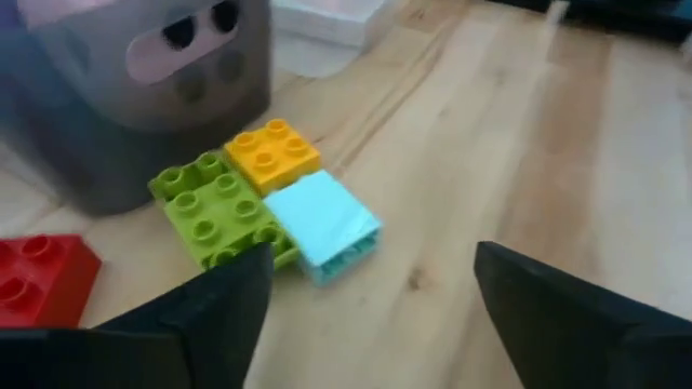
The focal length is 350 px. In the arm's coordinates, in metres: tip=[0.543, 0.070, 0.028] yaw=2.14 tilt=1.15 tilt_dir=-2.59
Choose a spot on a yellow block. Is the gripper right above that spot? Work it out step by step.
Yellow block: pixel (275, 157)
Where the gripper would land: (372, 307)
Gap right in the image ~ -0.041 m
Gap up in the image ~ 0.055 m
Image right, in the arm's axes = (cos(yaw), sin(yaw)) = (cos(2.14), sin(2.14)) = (-0.539, 0.842)
Image up, in the arm's axes = (-sin(yaw), cos(yaw)) = (-0.842, -0.539)
Move = gap right * image right + gap up * image up = -0.041 * (-0.539, 0.842) + 0.055 * (-0.842, -0.539) = (-0.024, -0.064) m
Goal = tip + move = (0.543, 0.070) + (-0.024, -0.064) = (0.519, 0.006) m
Distance to move = sqrt((-0.024)**2 + (-0.064)**2) = 0.068 m
Lined up (within 0.02 m)? 0.068 >= 0.02, so no
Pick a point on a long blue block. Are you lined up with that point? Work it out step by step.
Long blue block: pixel (330, 223)
Where the gripper would land: (372, 307)
Gap right in the image ~ -0.017 m
Gap up in the image ~ 0.025 m
Image right, in the arm's axes = (cos(yaw), sin(yaw)) = (cos(2.14), sin(2.14)) = (-0.539, 0.842)
Image up, in the arm's axes = (-sin(yaw), cos(yaw)) = (-0.842, -0.539)
Move = gap right * image right + gap up * image up = -0.017 * (-0.539, 0.842) + 0.025 * (-0.842, -0.539) = (-0.012, -0.028) m
Goal = tip + move = (0.543, 0.070) + (-0.012, -0.028) = (0.531, 0.042) m
Distance to move = sqrt((-0.012)**2 + (-0.028)**2) = 0.030 m
Lined up (within 0.02 m)? 0.030 >= 0.02, so no
